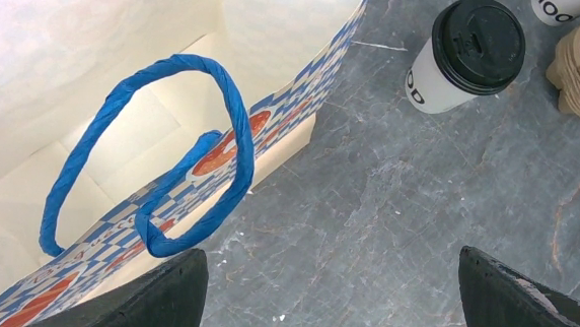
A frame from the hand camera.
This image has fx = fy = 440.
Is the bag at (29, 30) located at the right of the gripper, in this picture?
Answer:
Nope.
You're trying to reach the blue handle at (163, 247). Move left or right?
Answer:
left
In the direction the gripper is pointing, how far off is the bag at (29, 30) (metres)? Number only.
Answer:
0.154
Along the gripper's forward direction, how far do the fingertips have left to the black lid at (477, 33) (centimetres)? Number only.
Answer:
27.8
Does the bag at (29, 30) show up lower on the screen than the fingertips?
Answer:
Nope.
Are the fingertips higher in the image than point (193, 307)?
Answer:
Yep.
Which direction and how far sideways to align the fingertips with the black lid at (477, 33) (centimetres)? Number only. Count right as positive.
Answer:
12.8
